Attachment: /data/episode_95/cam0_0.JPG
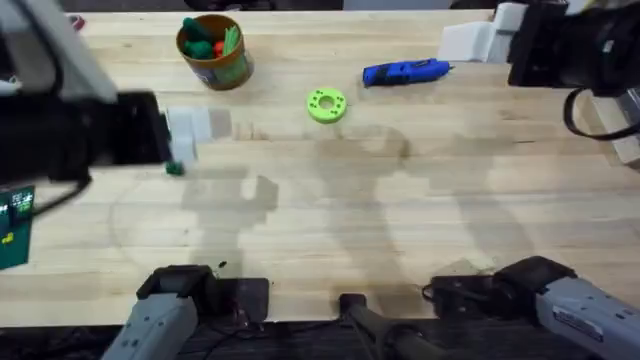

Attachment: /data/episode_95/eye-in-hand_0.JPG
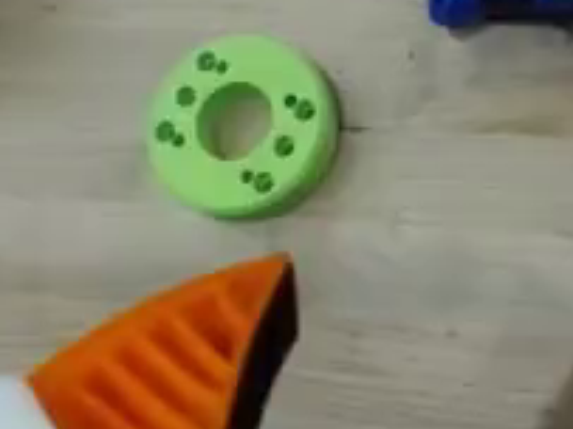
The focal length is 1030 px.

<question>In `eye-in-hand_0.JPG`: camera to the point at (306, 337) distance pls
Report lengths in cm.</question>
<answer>The camera is 48.3 cm from the point at (306, 337).</answer>
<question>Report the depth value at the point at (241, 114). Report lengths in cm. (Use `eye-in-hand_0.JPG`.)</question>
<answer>I'd estimate 51.6 cm.</answer>
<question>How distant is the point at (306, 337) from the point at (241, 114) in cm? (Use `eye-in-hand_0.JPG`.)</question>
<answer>Roughly 11.4 cm.</answer>
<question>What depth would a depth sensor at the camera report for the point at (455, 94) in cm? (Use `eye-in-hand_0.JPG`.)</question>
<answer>48.3 cm.</answer>
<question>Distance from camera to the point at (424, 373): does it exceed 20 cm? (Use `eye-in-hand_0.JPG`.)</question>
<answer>yes</answer>
